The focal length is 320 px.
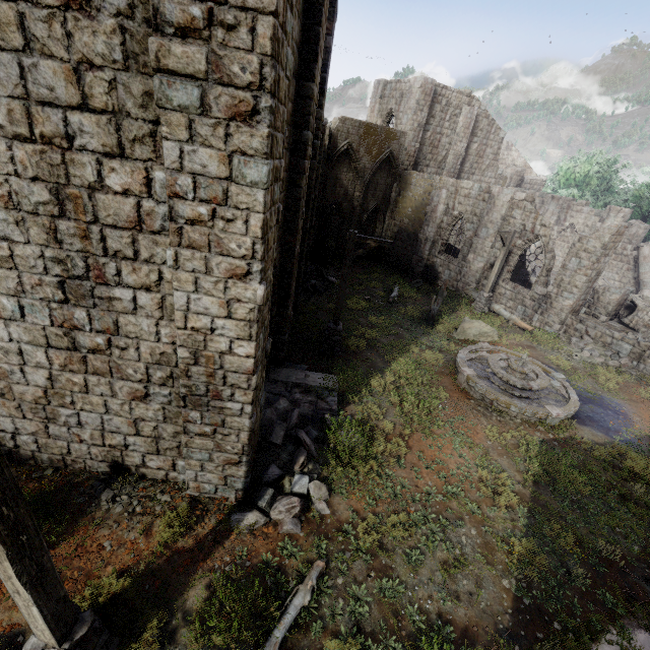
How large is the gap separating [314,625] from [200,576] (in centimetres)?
211

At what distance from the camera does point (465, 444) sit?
30.2ft

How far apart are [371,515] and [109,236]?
7147 millimetres

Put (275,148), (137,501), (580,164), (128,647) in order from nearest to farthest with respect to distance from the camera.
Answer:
(275,148) → (128,647) → (137,501) → (580,164)

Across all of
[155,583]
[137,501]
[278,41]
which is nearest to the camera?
[278,41]

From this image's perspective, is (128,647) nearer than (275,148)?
No

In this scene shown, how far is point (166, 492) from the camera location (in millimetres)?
7031

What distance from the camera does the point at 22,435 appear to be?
22.6 feet

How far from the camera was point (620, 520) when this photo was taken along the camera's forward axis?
7.70 metres

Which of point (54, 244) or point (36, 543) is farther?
point (54, 244)

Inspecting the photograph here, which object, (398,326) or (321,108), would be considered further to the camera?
(398,326)

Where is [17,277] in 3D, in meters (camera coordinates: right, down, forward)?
(-4.91, -0.76, 5.20)

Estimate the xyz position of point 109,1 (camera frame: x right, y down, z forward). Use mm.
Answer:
(-2368, -3550, 3566)

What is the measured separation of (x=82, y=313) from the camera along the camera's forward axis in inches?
215

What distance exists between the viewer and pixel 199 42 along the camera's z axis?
349 cm

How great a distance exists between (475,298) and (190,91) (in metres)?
20.1

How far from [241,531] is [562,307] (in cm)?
1787

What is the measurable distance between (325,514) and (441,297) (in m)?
12.0

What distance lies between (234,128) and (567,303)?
18.3 m

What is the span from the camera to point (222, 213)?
171 inches

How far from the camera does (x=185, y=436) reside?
625cm

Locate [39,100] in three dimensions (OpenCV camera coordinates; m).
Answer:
(-3.56, -2.80, 4.05)

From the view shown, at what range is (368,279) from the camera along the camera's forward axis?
22688 millimetres
